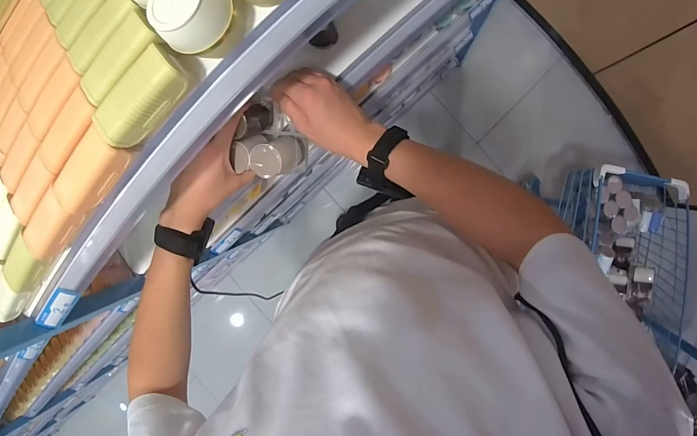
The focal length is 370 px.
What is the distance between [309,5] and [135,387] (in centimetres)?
47.1

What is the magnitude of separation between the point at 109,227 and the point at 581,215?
1090 mm

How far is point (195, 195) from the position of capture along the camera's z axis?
0.436 metres

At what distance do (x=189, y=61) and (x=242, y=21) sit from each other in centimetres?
5.8

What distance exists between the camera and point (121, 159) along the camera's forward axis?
0.266 m

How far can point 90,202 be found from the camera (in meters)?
0.281

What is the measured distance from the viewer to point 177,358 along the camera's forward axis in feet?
1.338

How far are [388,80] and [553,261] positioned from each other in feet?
2.079

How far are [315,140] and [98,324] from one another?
65.0 centimetres

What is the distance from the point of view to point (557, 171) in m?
1.551

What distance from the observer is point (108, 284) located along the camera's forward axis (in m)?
0.571

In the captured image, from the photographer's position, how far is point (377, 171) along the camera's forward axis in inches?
17.93

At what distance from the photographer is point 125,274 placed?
0.621m

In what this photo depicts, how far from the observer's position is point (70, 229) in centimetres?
28.9

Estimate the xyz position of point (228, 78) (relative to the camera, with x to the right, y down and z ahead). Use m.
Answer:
(-0.101, -0.118, 0.288)

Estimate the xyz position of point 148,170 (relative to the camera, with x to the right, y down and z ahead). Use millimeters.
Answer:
(-186, -42, 310)

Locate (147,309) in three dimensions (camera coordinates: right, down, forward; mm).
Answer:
(-240, 115, 394)

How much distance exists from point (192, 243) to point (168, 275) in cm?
5.2
